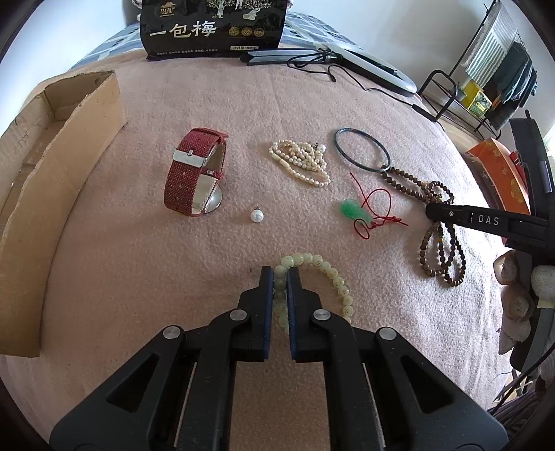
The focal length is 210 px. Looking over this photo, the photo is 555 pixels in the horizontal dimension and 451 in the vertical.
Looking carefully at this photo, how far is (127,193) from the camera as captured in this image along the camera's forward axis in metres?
0.137

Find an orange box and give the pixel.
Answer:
(500, 173)

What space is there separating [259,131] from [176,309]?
0.169 metres

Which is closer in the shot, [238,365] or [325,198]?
[238,365]

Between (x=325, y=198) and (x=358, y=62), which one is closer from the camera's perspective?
(x=325, y=198)

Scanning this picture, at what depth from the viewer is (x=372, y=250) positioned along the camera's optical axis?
159 mm

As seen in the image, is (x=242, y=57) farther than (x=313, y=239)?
Yes

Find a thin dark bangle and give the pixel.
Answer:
(360, 147)

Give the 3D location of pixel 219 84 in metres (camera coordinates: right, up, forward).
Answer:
(-0.074, 0.170, 0.226)

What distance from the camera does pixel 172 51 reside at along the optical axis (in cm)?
24.0

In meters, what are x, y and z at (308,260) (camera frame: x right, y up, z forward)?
(0.020, -0.028, 0.140)

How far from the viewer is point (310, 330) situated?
7.3cm

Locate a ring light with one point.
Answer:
(375, 66)

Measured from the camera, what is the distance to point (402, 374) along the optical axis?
4.4 cm

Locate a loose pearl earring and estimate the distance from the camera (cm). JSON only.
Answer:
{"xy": [257, 215], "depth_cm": 14.7}

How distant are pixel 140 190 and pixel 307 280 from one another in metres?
0.141

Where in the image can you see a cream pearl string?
(301, 160)

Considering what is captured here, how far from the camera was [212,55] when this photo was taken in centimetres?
27.0

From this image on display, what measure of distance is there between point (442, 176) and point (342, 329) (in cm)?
30.0

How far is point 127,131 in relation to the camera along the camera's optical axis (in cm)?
16.5

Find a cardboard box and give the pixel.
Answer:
(52,166)

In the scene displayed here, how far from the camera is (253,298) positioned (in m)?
0.092

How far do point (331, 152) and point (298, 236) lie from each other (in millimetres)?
101
